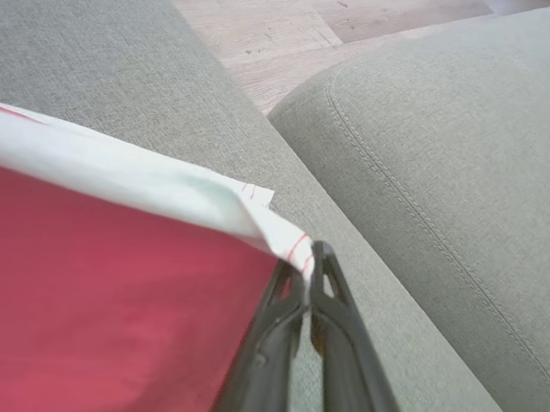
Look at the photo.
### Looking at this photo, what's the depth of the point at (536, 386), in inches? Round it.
11in.

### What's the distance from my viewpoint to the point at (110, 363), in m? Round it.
0.13m.

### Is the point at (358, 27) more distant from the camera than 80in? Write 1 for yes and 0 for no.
0

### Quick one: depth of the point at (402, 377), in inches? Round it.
It's 8in away.

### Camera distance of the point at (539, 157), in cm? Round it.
It's about 39cm away.

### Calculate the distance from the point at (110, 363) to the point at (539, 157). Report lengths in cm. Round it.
Approximately 47cm.

